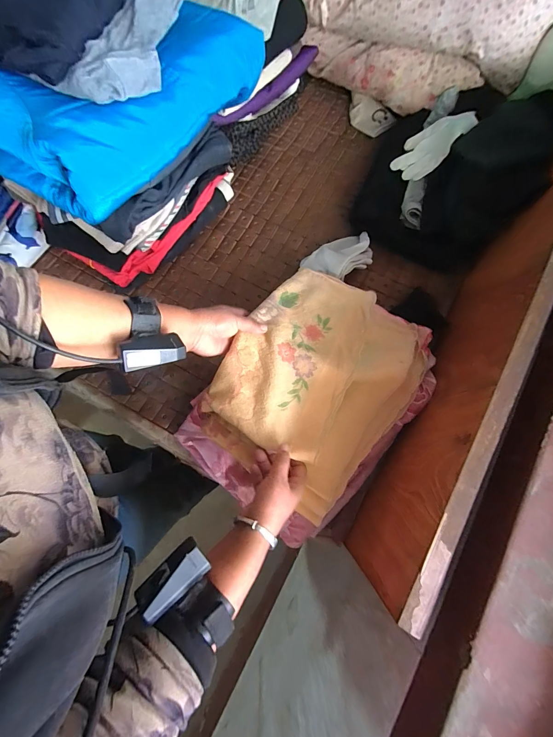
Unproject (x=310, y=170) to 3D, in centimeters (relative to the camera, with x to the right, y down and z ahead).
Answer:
(7.9, -45.5, 70.4)

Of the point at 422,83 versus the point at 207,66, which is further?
the point at 422,83

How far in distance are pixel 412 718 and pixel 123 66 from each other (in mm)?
816

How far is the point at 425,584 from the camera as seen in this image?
0.316 metres

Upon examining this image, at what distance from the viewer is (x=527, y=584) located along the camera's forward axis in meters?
0.304

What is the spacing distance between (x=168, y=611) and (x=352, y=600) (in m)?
0.359

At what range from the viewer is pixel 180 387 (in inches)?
23.04

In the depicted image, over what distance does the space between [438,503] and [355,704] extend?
29.5cm

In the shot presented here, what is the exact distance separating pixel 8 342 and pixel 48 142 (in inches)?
10.53

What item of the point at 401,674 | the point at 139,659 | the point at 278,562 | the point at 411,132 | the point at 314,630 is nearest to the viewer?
the point at 139,659

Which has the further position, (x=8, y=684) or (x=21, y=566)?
(x=21, y=566)

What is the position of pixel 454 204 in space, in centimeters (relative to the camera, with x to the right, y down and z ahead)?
(33.3, -30.7, 57.4)

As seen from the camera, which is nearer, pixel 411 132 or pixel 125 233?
pixel 125 233

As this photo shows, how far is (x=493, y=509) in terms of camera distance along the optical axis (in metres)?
0.357

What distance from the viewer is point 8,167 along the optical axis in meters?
0.430

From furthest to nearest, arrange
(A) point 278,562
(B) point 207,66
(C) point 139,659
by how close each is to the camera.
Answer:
(A) point 278,562 → (B) point 207,66 → (C) point 139,659

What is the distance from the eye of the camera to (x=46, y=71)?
0.380m

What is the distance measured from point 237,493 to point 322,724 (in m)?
0.337

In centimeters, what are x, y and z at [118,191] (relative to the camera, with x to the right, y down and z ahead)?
(-21.3, -24.0, 41.3)

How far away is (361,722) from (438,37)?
3.544 ft

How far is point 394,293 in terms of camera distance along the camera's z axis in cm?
62.9

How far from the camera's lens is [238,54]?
1.583 feet

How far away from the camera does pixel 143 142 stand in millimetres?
419
